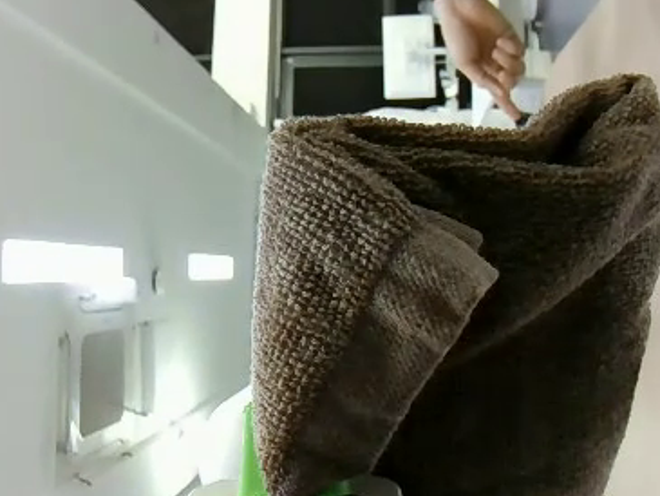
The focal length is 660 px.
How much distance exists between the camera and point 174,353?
3.95 m

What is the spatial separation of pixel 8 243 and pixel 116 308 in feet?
3.15

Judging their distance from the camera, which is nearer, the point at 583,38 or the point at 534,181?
the point at 534,181

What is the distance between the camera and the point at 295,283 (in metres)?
0.11

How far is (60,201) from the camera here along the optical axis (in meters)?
2.75

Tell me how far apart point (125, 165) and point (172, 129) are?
2.249 feet

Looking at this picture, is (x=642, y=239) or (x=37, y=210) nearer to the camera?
(x=642, y=239)

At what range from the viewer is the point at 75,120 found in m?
2.86

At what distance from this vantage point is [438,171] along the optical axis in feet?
0.37

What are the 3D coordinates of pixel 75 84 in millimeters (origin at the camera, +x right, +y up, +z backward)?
(-1177, 766, -2855)

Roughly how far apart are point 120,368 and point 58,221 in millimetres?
920

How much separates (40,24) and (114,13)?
724mm

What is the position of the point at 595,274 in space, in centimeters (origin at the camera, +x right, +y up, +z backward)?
(5.4, -0.5, -12.7)

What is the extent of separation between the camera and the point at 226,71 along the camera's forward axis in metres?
5.24

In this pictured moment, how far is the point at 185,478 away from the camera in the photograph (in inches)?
158.71

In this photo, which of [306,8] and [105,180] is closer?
[105,180]

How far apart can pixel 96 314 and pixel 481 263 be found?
10.409 ft

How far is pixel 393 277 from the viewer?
10.4 cm

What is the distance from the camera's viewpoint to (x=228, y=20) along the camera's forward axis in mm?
5200

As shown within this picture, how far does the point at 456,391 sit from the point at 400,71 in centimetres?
511.3

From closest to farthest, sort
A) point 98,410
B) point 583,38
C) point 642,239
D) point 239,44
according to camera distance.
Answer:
point 642,239
point 583,38
point 98,410
point 239,44

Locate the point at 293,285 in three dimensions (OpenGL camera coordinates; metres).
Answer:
(-0.006, -0.006, -0.108)

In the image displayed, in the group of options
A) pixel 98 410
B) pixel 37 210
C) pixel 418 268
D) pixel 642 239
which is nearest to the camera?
pixel 418 268
